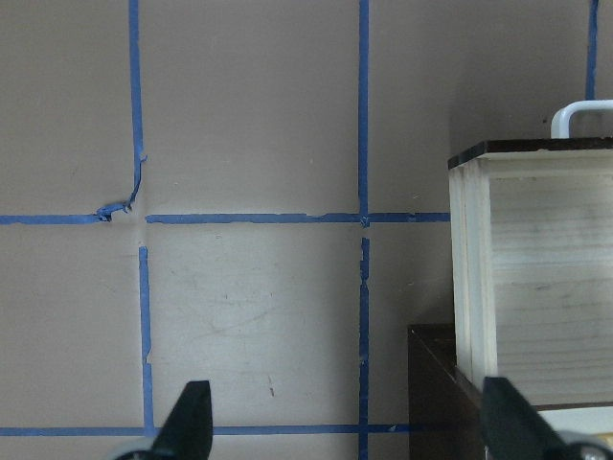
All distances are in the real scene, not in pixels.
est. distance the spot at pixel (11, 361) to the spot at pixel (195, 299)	0.213 m
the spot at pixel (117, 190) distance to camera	0.468 m
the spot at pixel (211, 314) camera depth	0.481 m
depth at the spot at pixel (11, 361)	0.480 m
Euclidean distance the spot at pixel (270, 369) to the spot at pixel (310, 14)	0.380 m
